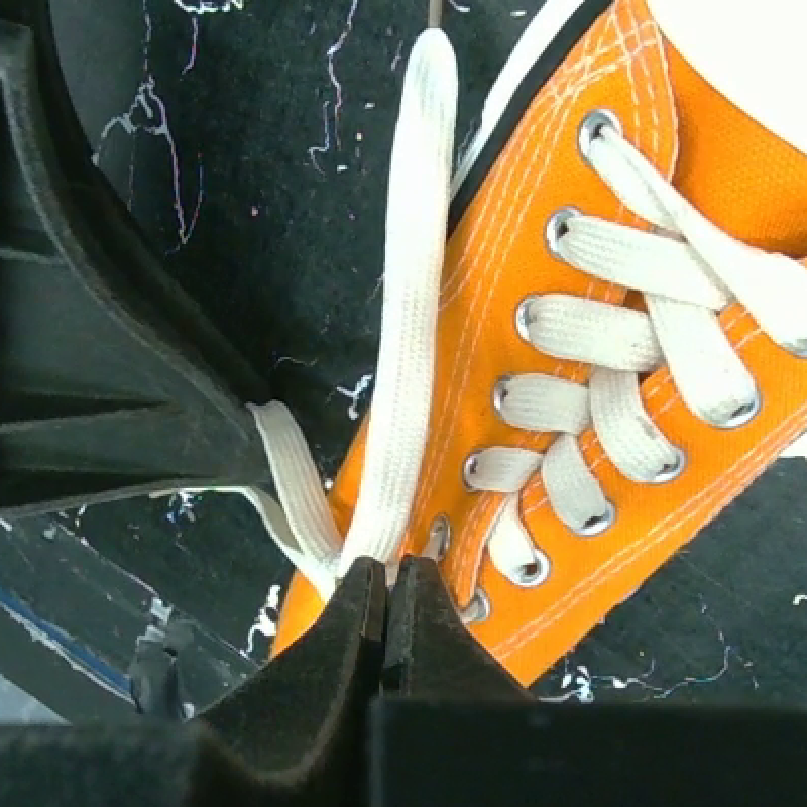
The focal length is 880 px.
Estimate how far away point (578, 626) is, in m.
0.18
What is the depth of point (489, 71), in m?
0.18
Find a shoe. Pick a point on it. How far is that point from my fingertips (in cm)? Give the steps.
Where the fingertips would meet: at (393, 576), depth ≈ 14.9 cm
Shoe: at (755, 160), depth ≈ 13.0 cm
Ahead = object depth - fingertip depth = 13.0 - 14.9 = -1.9 cm
Right of the fingertips ≈ 5.5 cm
Down from the fingertips ≈ -6.4 cm
Distance = √(ahead² + right² + down²) = √((-1.9)² + 5.5² + (-6.4)²) = 8.6 cm
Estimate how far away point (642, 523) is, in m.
0.16
